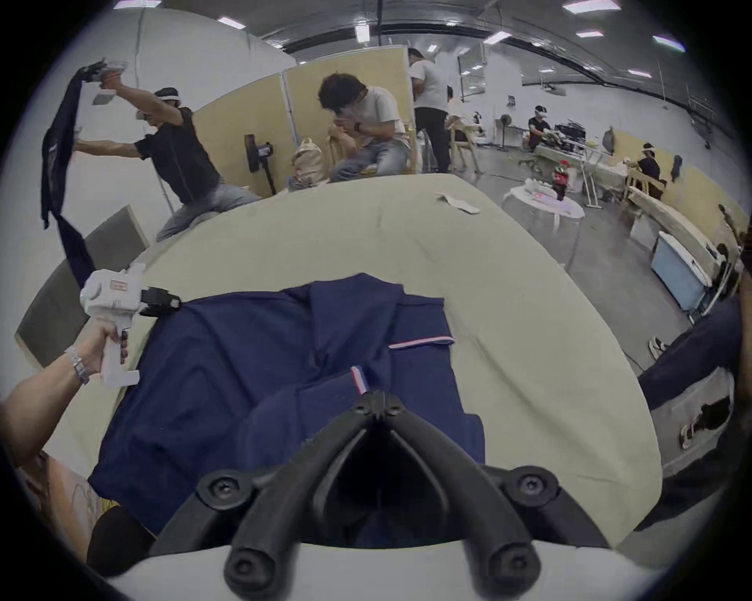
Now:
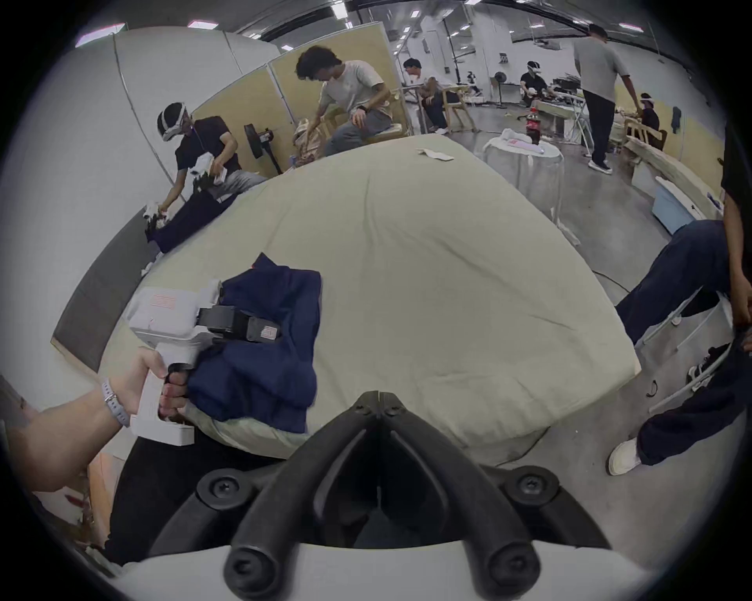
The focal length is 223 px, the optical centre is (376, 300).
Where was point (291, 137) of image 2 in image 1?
[291, 156]
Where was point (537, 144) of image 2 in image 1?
[562, 201]
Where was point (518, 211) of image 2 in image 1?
[573, 307]
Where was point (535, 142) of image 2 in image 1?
[559, 198]
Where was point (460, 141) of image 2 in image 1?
[463, 182]
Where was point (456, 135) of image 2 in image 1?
[458, 176]
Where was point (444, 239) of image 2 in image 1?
[494, 356]
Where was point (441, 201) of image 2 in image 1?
[481, 281]
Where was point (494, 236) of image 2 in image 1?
[554, 353]
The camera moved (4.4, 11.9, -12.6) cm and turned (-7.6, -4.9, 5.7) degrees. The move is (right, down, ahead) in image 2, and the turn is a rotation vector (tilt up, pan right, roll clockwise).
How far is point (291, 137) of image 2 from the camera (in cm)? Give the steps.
Match in image 1: (291, 156)
Lens distortion: too large to triangulate
Depth ≈ 159.9 cm
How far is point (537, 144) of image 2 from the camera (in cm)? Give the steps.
Match in image 1: (562, 201)
Lens distortion: too large to triangulate
Depth ≈ 59.7 cm
